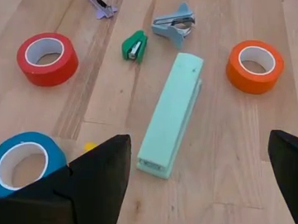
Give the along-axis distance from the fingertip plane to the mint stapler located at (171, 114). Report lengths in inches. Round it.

Approximately 5 inches.

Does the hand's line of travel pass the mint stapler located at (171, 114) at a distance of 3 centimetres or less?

No.

